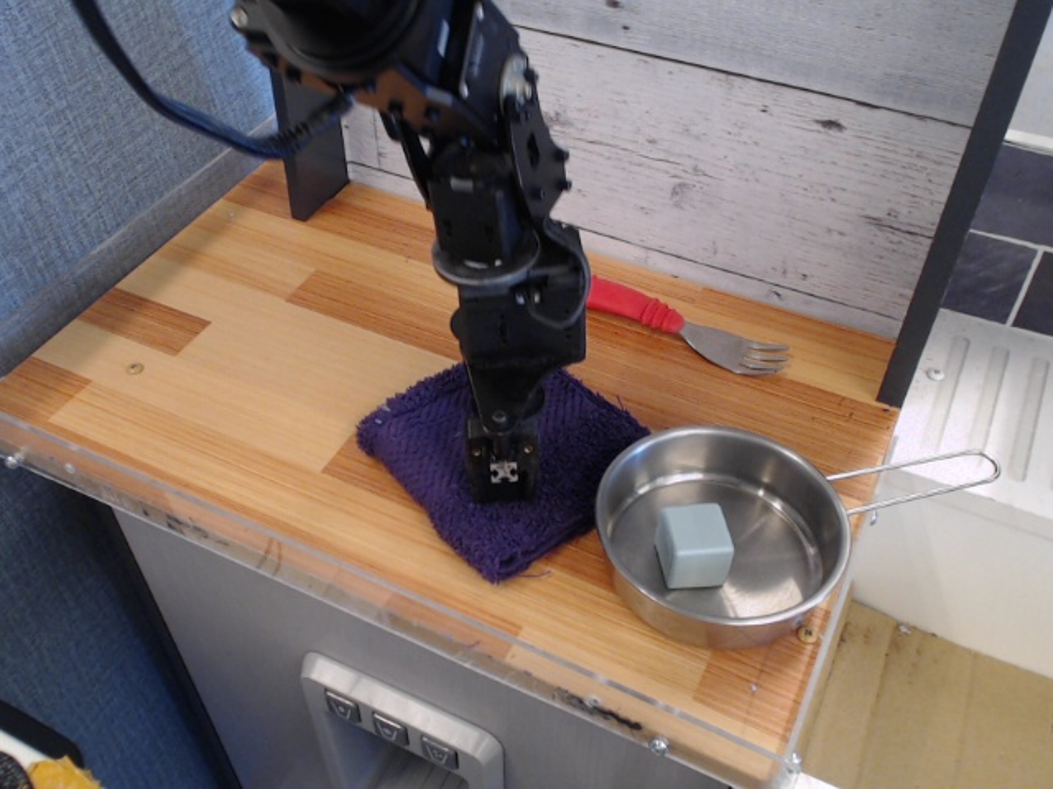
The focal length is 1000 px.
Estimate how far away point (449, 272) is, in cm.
35.1
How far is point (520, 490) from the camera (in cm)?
41.0
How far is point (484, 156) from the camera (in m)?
0.340
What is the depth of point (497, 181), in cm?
32.9
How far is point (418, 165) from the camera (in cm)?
34.1
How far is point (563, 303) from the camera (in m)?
0.365
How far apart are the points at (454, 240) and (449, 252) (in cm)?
0.6
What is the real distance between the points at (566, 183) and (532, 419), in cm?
8.9
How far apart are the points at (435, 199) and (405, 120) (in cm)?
2.9
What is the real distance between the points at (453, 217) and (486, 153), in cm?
2.4
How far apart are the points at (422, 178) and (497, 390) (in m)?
0.082
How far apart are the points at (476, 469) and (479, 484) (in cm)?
1.0
